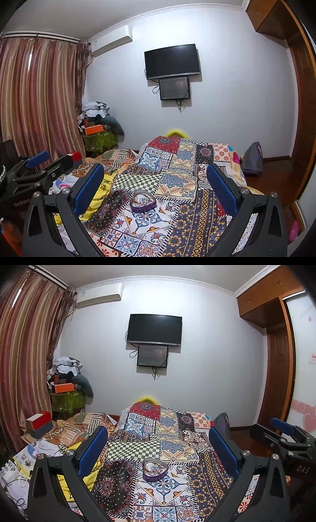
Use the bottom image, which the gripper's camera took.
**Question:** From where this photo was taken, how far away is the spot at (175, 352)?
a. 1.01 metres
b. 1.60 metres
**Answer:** b. 1.60 metres

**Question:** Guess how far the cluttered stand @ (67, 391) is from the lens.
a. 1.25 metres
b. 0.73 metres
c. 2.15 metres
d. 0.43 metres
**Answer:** a. 1.25 metres

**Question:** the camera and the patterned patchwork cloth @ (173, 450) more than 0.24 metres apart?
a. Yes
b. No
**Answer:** a. Yes

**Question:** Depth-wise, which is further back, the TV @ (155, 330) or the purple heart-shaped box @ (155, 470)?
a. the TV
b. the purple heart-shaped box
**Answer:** a. the TV

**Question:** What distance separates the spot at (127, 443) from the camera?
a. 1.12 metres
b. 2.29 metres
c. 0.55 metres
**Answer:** c. 0.55 metres

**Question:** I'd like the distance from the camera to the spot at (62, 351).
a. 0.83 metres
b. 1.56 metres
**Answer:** b. 1.56 metres

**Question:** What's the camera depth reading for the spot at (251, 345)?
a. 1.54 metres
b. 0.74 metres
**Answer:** a. 1.54 metres

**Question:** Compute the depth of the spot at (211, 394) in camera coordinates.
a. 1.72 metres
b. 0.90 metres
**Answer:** a. 1.72 metres

